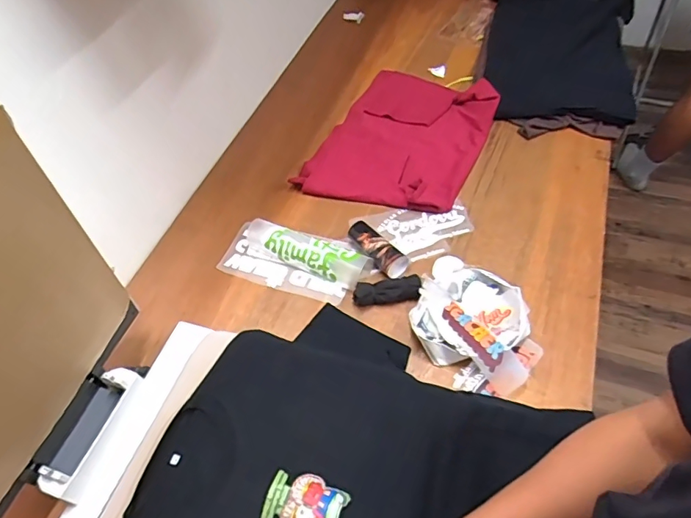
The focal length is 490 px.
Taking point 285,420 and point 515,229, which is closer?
point 285,420

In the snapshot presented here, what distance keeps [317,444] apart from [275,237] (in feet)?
1.423

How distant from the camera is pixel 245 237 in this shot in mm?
1037

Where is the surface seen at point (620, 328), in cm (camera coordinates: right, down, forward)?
(97.4, 24.5, 170.6)

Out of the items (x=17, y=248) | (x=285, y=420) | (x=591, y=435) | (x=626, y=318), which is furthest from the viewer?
(x=626, y=318)

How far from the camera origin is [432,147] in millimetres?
1172

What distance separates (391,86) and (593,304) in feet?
2.586

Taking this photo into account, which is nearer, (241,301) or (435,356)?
(435,356)

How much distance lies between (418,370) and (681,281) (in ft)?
4.930

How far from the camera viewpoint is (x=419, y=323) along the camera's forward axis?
0.861m

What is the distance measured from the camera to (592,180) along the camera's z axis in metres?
1.085

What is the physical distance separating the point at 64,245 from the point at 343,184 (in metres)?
0.629

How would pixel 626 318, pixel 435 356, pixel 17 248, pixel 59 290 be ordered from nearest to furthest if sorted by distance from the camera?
pixel 17 248
pixel 59 290
pixel 435 356
pixel 626 318

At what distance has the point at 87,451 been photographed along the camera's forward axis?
691 mm

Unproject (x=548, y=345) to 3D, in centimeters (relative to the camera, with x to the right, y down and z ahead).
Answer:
(35.3, 15.1, 84.2)

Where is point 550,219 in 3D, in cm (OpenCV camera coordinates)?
(43.7, -8.4, 103.1)

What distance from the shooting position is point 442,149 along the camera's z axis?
1173 mm

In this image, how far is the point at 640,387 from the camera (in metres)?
1.569

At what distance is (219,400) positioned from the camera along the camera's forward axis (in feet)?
2.378

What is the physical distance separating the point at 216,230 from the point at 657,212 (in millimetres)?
1872

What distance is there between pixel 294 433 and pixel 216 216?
572mm

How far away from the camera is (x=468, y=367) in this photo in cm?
81.7

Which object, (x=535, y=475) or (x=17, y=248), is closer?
(x=535, y=475)
